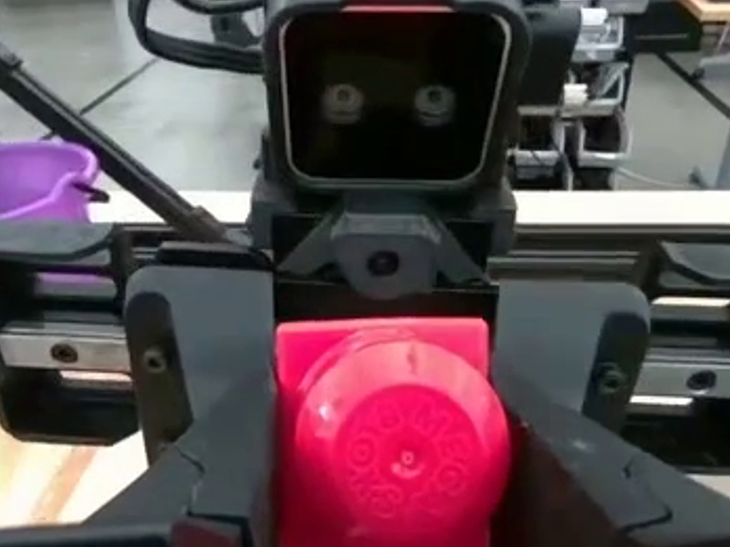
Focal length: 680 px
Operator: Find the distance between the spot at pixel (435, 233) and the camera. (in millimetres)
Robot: 143mm
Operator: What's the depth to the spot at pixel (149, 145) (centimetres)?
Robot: 296.6cm
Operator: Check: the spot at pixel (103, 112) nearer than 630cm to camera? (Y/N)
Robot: Y
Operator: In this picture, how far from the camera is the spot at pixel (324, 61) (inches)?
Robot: 5.0in
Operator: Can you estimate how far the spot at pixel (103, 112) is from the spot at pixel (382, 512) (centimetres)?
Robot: 365.5cm
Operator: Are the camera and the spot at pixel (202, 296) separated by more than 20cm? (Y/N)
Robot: N
